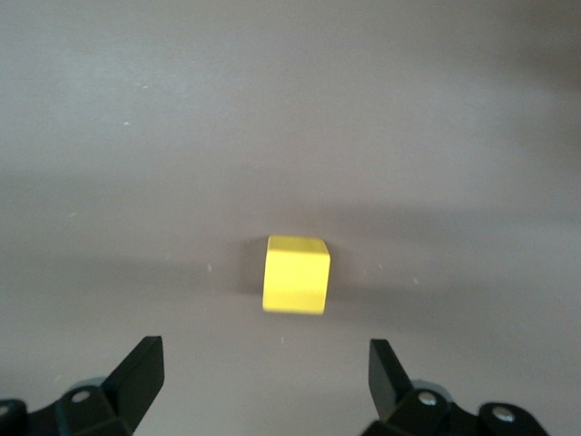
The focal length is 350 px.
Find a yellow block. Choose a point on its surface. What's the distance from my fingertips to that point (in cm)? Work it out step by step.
Where the fingertips would meet: pixel (269, 347), depth ≈ 16.4 cm
Yellow block: pixel (297, 261), depth ≈ 27.3 cm
Forward = object depth - fingertip depth = 27.3 - 16.4 = 10.9 cm
Right of the fingertips ≈ 1.4 cm
Down from the fingertips ≈ -2.7 cm
Distance = sqrt(forward^2 + right^2 + down^2) = sqrt(10.9^2 + 1.4^2 + (-2.7)^2) = 11.3 cm
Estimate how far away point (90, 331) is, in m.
0.334
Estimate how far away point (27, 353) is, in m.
0.338
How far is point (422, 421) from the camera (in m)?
0.095
